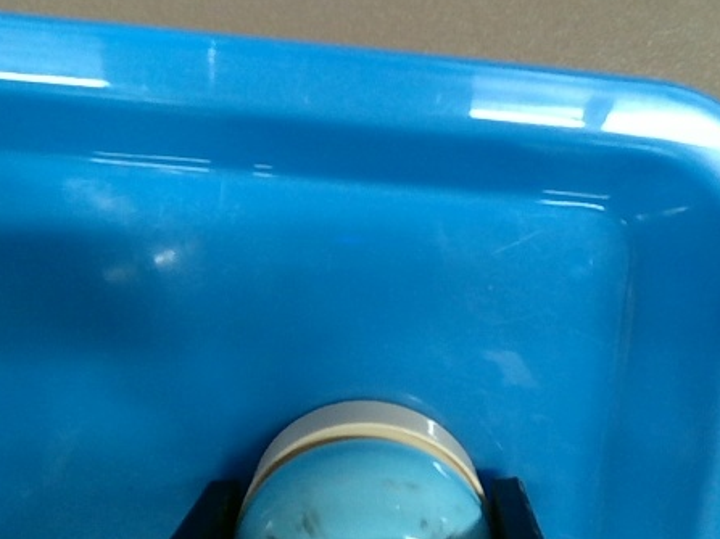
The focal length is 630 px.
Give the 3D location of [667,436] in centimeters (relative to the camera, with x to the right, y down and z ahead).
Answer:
(6.9, 3.8, 13.4)

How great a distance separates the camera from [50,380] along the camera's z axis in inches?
6.12

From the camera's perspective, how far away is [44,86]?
118mm

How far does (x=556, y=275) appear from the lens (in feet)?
0.48

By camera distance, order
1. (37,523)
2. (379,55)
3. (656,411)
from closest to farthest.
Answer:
(379,55) → (656,411) → (37,523)

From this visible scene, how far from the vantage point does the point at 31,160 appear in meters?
0.15

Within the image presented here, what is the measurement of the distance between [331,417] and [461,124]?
73 millimetres

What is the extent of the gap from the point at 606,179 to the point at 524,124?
0.03 m

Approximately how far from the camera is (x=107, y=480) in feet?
0.52

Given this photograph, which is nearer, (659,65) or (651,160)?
(651,160)

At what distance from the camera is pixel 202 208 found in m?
0.15

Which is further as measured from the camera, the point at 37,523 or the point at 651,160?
the point at 37,523

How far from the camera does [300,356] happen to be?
0.501 feet

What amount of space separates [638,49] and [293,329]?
107 millimetres

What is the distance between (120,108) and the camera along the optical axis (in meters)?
0.12

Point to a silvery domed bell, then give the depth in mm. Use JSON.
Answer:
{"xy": [364, 531], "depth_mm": 120}

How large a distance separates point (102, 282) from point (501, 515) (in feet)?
0.35

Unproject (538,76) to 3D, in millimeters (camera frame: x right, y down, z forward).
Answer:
(33, -36, 114)
